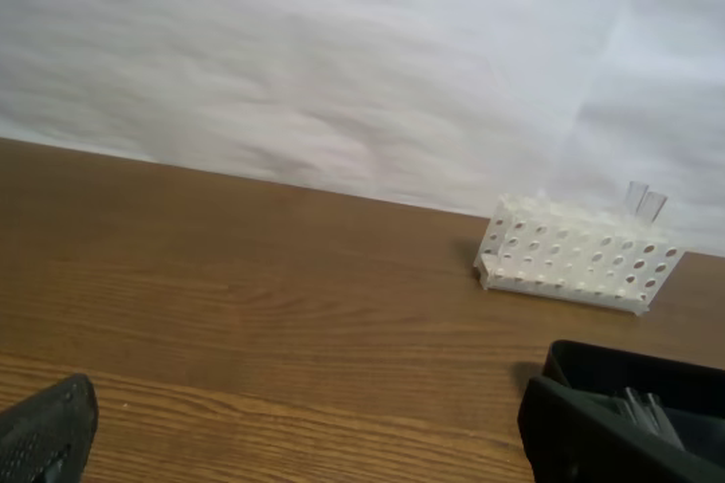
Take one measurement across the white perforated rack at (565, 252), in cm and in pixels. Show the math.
Actual size ≈ 18.8 cm
Edges: (490, 224), (681, 256)
Size in pixels = √((681 - 490)² + (256 - 224)²) = 194 px
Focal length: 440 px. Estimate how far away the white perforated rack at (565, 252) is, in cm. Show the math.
Distance = focal length × actual size / size in pixels = 440 × 18.8 / 194 = 42.6 cm
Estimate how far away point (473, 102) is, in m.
0.558
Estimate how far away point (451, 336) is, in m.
0.395
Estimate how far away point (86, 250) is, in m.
0.431
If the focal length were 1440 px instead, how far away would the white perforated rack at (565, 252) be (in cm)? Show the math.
Distance = focal length × actual size / size in pixels = 1440 × 18.8 / 194 = 139.5 cm
